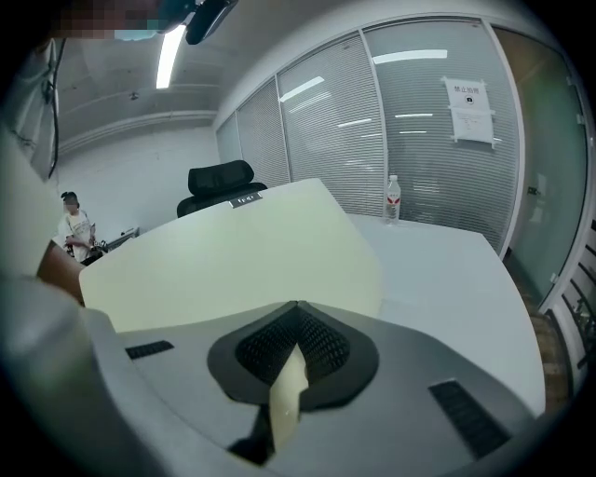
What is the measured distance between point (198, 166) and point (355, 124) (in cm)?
306.1

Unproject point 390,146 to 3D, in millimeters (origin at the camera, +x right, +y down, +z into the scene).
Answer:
(686, -678, 856)

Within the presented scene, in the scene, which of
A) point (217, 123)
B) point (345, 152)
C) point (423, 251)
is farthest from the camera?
point (217, 123)

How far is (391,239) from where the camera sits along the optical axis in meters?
0.479

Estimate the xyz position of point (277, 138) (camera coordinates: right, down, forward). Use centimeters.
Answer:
(-27.9, -119.2, 151.0)

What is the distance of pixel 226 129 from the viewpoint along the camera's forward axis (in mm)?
2119

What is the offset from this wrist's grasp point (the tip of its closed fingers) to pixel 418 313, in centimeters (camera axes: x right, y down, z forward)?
(23.4, 9.5, 9.6)

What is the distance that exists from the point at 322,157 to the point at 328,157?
6.3cm

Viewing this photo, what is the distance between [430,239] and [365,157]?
882 mm

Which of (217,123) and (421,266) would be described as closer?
(421,266)

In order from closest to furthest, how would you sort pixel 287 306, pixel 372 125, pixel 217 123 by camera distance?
pixel 287 306, pixel 372 125, pixel 217 123

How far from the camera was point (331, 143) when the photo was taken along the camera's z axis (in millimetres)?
1147

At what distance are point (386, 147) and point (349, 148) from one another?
1.009ft

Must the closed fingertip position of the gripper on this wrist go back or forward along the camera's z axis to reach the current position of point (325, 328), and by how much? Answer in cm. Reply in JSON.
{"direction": "back", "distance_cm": 3.3}

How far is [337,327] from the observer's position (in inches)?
2.72

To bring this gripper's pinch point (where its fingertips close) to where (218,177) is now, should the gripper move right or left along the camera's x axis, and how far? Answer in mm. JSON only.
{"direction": "left", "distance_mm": 413}

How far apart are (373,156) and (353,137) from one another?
0.240 metres

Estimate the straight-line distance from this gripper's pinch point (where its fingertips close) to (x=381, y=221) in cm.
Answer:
70.8

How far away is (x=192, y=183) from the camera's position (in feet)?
1.745

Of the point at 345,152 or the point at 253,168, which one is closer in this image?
the point at 345,152

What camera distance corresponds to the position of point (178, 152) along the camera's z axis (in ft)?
6.930

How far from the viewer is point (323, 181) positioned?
4.472 feet

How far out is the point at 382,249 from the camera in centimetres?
43.2

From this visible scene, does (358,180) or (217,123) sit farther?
(217,123)

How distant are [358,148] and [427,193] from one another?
2.149ft

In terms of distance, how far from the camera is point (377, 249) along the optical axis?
436 mm

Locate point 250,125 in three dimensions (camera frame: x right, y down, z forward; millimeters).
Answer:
(-736, -1637, 1706)
